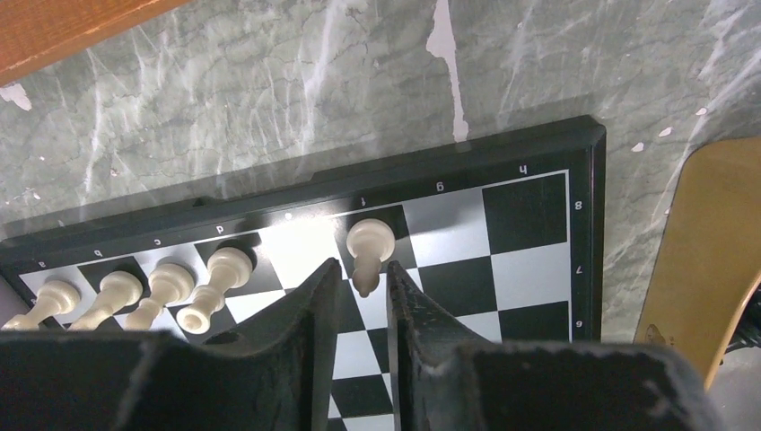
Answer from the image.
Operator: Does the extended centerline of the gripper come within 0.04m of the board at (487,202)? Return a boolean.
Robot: false
